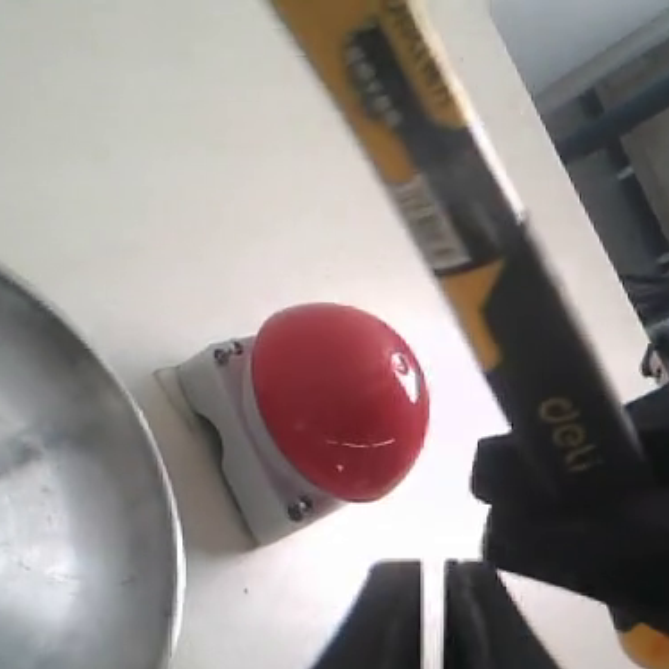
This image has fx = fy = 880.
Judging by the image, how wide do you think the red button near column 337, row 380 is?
roughly 83 mm
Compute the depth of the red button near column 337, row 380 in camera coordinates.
roughly 346 mm
